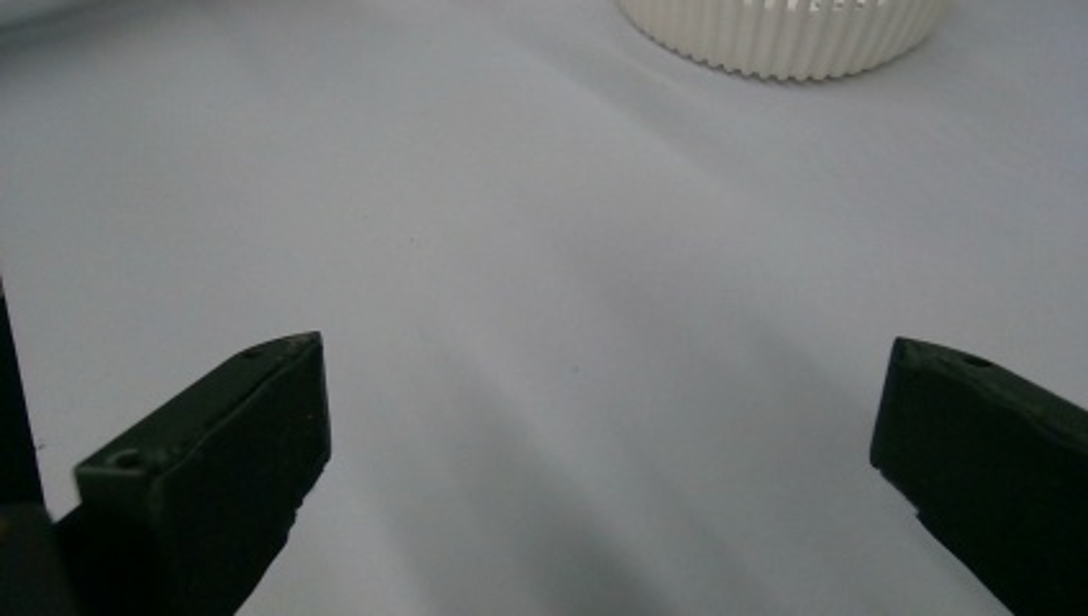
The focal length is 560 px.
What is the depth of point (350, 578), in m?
0.140
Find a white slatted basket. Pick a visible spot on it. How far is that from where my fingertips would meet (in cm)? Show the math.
Where the fingertips would meet: at (586, 350), depth ≈ 11.2 cm
White slatted basket: at (773, 39), depth ≈ 21.2 cm
Forward = object depth - fingertip depth = 21.2 - 11.2 = 10.0 cm
Right of the fingertips ≈ 8.0 cm
Down from the fingertips ≈ -11.2 cm
Distance = sqrt(forward^2 + right^2 + down^2) = sqrt(10.0^2 + 8.0^2 + (-11.2)^2) = 17.0 cm
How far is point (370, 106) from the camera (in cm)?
25.1
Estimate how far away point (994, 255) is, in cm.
17.1
